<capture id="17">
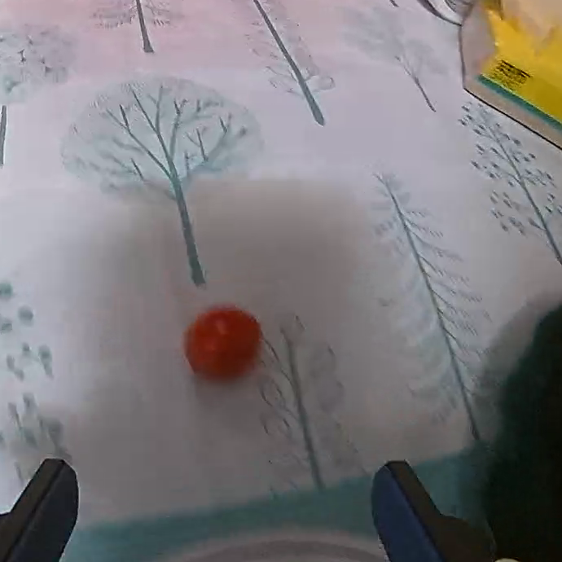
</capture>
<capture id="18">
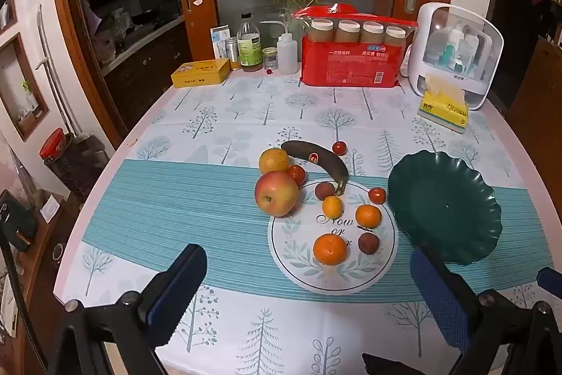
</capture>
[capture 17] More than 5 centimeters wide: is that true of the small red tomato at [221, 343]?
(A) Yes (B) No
(B)

